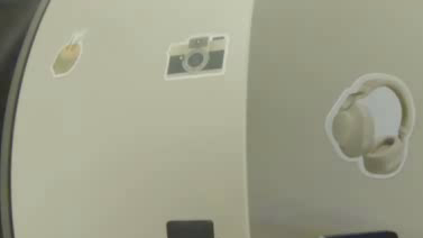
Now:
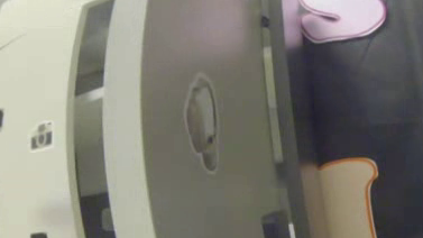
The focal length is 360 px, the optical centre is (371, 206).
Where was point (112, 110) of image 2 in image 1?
moved
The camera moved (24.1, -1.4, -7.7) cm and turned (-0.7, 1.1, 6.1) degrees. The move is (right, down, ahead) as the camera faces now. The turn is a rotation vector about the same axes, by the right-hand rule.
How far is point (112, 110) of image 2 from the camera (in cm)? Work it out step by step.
Same point in image 1: it moved, so can't triangulate
Depth by eye ≈ 8.3 cm
